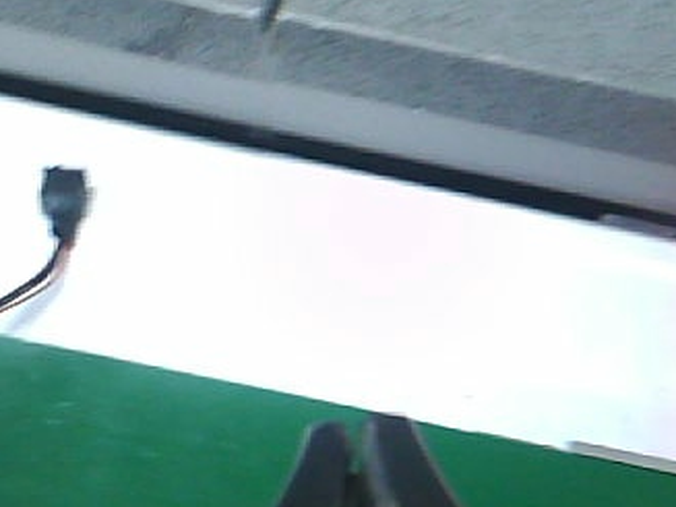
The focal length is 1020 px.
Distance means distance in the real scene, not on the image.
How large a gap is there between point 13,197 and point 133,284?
0.077 metres

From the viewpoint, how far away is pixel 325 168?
1.680 feet

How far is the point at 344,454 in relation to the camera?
10.2cm

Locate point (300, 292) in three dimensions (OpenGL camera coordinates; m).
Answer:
(-0.017, -0.018, -0.462)

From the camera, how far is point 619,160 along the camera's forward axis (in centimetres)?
47.6

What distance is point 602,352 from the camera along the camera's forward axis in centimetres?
45.6

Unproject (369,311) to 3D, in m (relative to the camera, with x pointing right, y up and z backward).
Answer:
(0.014, -0.026, -0.459)

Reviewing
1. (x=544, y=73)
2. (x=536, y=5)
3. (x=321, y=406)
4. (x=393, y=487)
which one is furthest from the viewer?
(x=536, y=5)

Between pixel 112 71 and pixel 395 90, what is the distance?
14.6 cm

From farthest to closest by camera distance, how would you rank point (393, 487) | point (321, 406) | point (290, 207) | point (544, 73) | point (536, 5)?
point (290, 207), point (536, 5), point (544, 73), point (321, 406), point (393, 487)

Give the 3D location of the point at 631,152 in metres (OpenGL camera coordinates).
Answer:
(0.132, 0.045, -0.454)

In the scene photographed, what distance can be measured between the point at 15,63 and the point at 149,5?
108 millimetres

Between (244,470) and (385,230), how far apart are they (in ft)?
0.612

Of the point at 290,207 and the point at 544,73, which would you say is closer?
the point at 544,73

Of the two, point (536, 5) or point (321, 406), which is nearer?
point (321, 406)

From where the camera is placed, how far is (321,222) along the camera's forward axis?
19.25 inches

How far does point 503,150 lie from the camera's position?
0.491 metres

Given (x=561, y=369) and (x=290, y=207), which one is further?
(x=290, y=207)

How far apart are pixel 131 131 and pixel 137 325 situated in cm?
12.0

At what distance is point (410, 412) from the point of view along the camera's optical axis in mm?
427

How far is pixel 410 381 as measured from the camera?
0.437 metres

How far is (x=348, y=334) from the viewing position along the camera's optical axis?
1.475ft

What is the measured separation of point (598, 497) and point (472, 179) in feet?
0.704
